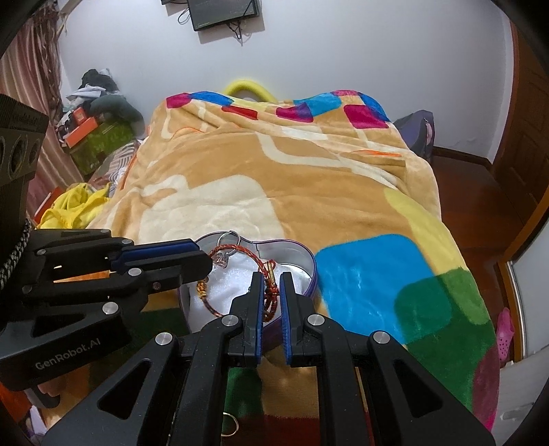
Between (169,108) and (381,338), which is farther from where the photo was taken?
(169,108)

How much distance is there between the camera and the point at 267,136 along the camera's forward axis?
31.2cm

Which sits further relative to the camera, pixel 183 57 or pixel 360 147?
pixel 183 57

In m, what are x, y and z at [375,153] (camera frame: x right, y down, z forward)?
(0.204, -0.139, 0.346)

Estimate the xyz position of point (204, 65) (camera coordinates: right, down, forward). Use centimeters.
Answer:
(-40.2, -104.3, 102.5)

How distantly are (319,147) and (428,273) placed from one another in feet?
0.790

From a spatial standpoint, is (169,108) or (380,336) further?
(169,108)

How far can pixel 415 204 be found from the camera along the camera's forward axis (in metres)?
0.205

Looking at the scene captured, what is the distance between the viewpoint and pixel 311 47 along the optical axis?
872mm

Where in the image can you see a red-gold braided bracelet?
(240, 250)

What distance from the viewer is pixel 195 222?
0.232 meters

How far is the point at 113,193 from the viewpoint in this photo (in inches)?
21.93

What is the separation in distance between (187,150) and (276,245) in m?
0.242

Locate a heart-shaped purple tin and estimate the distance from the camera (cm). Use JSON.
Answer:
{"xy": [310, 270], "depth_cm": 13.9}

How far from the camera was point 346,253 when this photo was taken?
0.564 feet

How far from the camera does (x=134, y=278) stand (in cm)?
8.1

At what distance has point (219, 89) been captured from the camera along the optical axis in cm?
116.4

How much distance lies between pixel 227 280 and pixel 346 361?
0.113 metres

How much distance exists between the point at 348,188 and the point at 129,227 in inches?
11.01

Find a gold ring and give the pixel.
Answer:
(229, 423)
